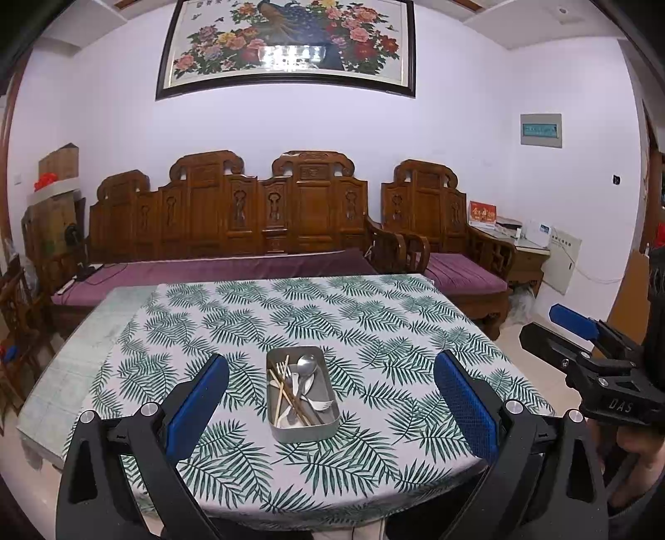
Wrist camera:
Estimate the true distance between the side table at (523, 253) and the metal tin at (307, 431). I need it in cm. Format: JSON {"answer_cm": 175.9}
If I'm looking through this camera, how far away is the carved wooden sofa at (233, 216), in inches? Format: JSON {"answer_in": 58.4}
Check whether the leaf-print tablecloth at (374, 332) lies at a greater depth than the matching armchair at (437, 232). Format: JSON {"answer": false}
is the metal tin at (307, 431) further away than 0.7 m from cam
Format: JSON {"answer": false}
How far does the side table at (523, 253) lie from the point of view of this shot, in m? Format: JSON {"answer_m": 1.392}
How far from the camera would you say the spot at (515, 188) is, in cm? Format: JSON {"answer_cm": 170.4}
